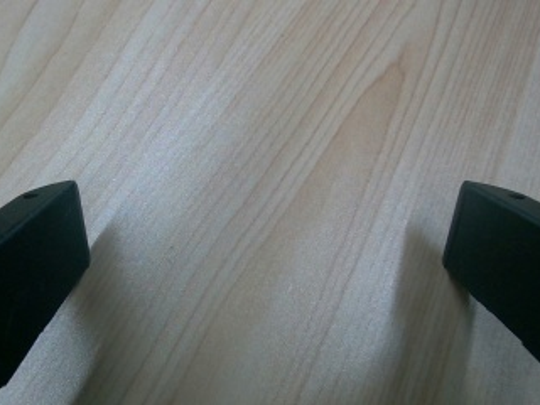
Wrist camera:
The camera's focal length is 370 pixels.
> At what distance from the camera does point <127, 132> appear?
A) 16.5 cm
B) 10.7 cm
B
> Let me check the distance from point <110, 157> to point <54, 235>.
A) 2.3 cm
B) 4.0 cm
B
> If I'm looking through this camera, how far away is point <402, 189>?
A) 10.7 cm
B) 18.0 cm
A
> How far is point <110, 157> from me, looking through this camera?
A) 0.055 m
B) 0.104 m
B
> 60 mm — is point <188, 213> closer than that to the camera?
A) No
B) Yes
A
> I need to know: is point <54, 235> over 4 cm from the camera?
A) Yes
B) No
A
